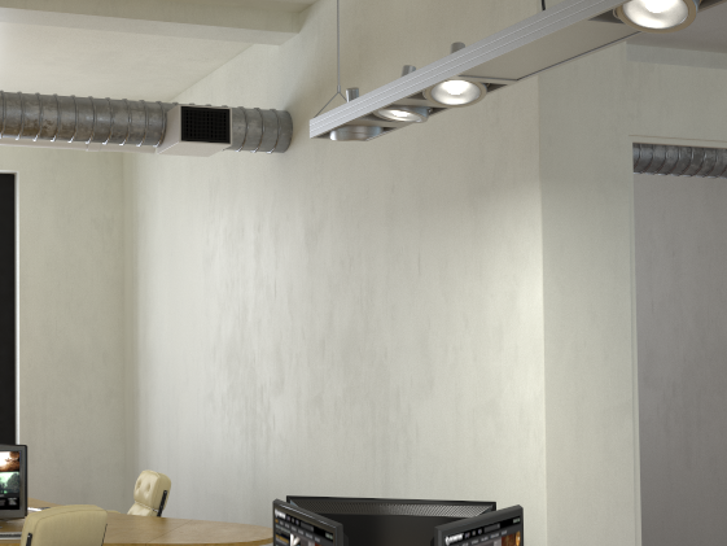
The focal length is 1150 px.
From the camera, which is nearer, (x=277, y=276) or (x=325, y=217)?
(x=325, y=217)

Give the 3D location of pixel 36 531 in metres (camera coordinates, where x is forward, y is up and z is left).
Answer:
(6.18, -1.45, 1.80)

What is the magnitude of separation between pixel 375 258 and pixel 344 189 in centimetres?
64

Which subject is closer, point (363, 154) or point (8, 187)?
point (363, 154)

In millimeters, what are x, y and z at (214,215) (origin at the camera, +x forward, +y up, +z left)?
(10008, 502, 1281)

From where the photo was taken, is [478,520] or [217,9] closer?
[478,520]

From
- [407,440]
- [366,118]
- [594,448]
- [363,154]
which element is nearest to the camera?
[366,118]

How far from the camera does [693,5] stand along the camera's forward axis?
12.3 feet

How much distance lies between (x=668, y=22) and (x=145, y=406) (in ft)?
27.8

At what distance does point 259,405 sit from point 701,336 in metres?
4.73

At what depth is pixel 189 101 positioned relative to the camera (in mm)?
10603

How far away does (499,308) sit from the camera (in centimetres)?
647

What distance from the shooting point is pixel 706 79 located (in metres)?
6.79

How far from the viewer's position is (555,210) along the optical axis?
6250 mm

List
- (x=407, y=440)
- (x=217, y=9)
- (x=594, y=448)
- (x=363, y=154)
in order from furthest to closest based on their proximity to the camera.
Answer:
(x=217, y=9) → (x=363, y=154) → (x=407, y=440) → (x=594, y=448)

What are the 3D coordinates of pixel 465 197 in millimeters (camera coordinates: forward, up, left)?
(6777, 415, -546)

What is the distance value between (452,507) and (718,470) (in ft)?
24.7

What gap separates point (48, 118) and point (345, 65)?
2.05m

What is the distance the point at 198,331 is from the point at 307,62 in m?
2.85

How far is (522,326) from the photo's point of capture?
6296 millimetres

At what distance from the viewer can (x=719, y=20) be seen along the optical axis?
31.5 ft

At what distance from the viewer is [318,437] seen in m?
8.21

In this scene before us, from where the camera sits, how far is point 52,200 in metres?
11.9
